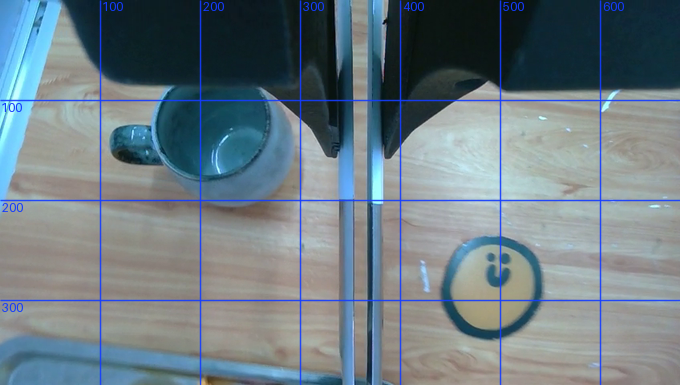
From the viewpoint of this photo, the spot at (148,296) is 290 millimetres away.
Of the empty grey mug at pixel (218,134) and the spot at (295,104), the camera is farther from the empty grey mug at pixel (218,134).
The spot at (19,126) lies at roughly 318 millimetres from the camera.
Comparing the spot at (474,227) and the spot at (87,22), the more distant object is the spot at (474,227).
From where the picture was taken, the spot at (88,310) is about 287 millimetres away.
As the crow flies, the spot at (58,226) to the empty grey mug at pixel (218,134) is 162 millimetres.
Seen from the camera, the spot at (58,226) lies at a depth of 300 millimetres.
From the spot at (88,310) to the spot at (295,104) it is 309 millimetres.
